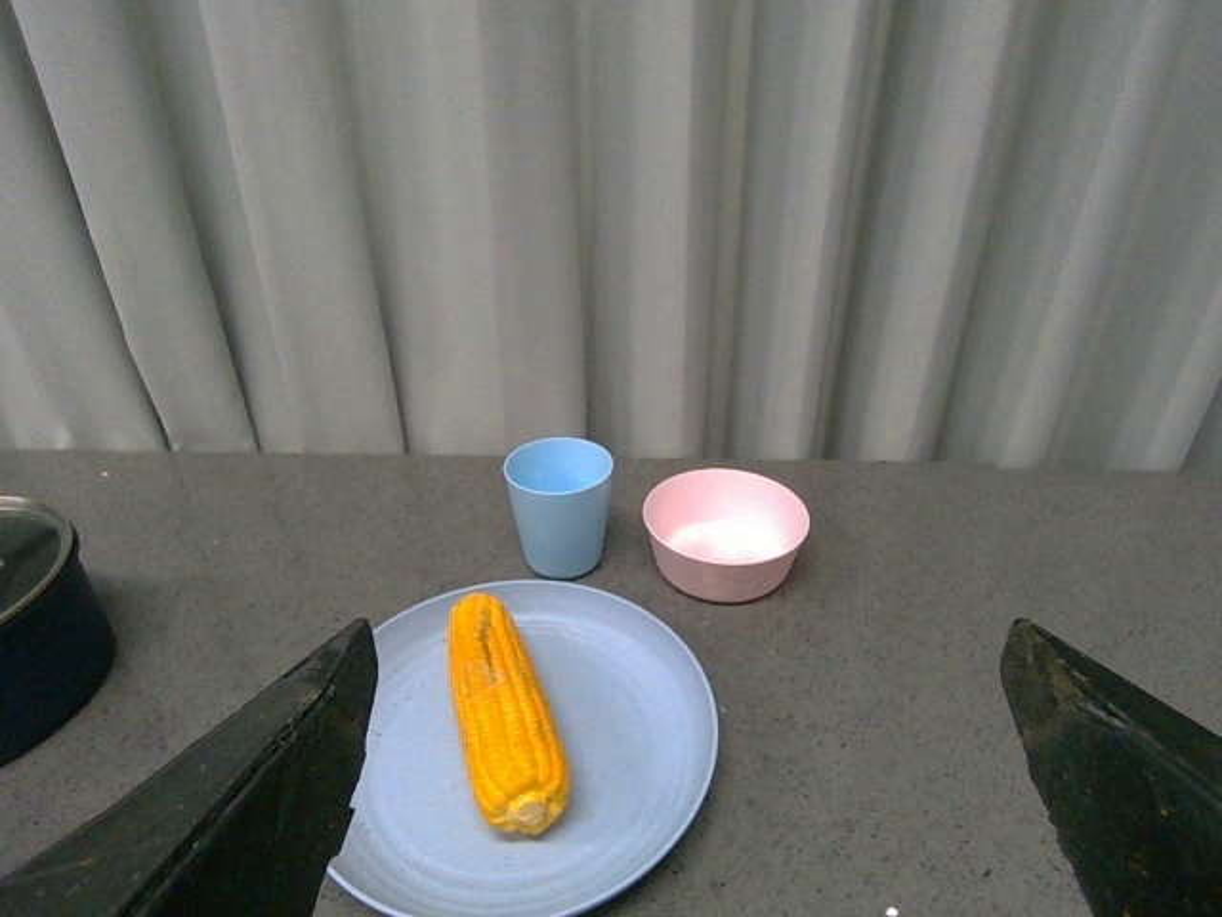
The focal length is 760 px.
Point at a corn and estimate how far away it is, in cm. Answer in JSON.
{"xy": [510, 744], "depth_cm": 36.9}
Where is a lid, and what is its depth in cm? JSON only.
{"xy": [35, 535], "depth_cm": 49.3}
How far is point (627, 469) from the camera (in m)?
0.708
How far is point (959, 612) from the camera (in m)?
0.527
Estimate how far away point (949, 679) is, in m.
0.472
